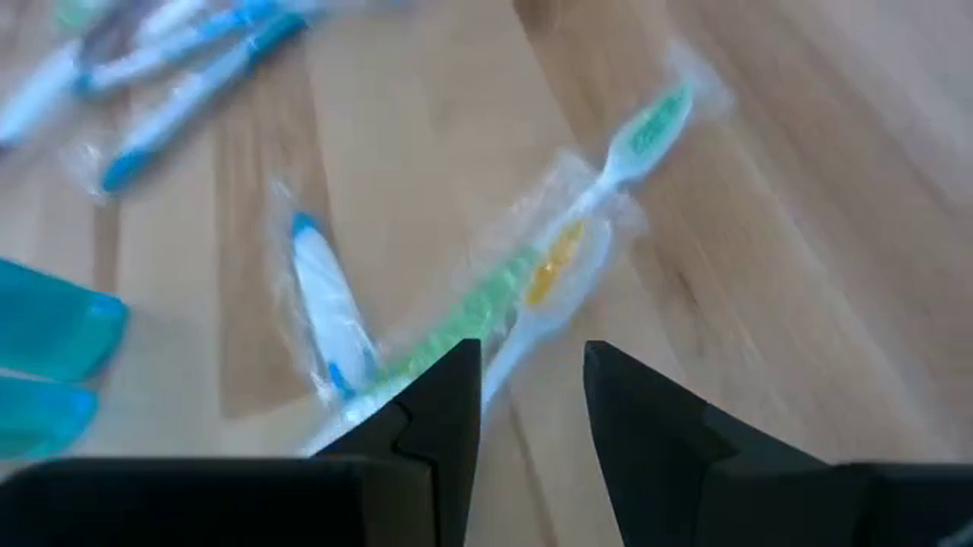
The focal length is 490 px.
- Which of the two gets the smaller horizontal pixel coordinate, the blue bottle located at 63,319 or the toothbrush located at 345,350?
= the blue bottle
- With pixel x growing to the right, is the x of the blue bottle located at 63,319 minus the x of the toothbrush located at 345,350 positive or negative?
= negative
